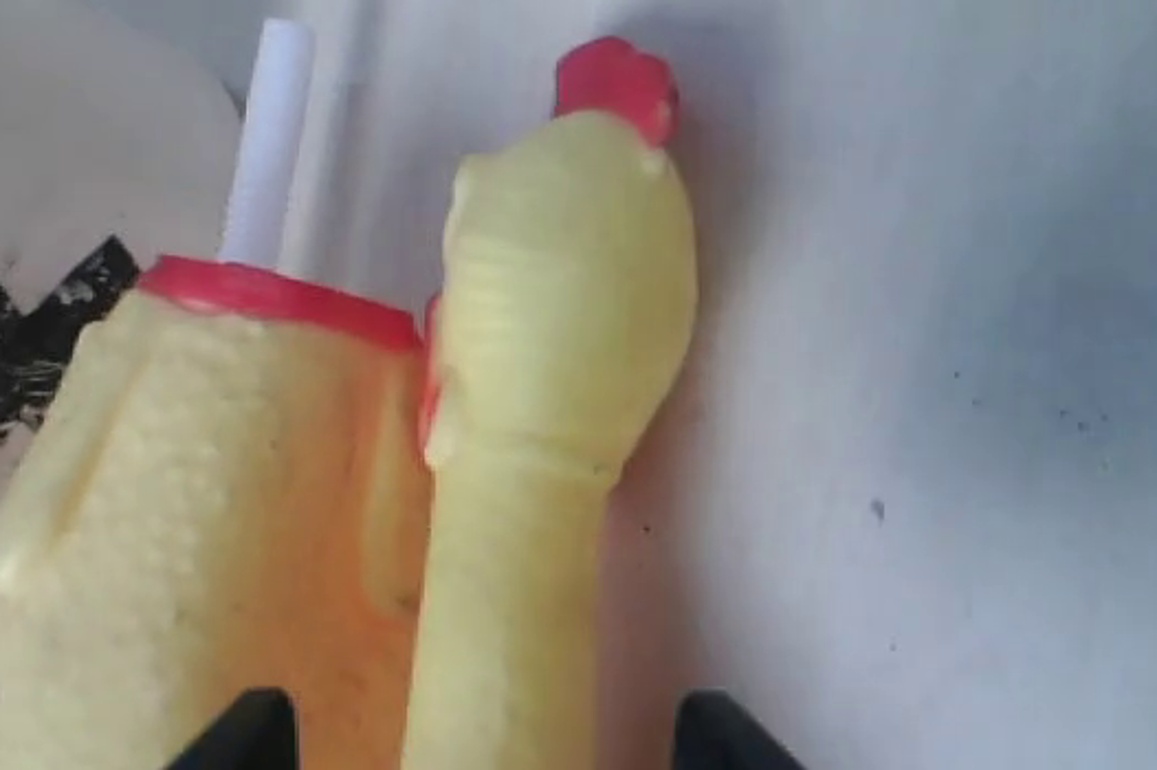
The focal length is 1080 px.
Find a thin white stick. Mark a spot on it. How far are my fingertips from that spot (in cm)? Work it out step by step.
Where the fingertips would meet: at (492, 767), depth ~ 12.0 cm
Thin white stick: at (276, 104), depth ~ 22.4 cm
Ahead = object depth - fingertip depth = 22.4 - 12.0 = 10.4 cm
Right of the fingertips ~ -4.3 cm
Down from the fingertips ~ -10.9 cm
Distance = sqrt(ahead**2 + right**2 + down**2) = sqrt(10.4**2 + (-4.3)**2 + (-10.9)**2) = 15.7 cm
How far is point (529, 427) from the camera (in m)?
0.154
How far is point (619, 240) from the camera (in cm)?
14.9
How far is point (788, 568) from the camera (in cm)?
16.5
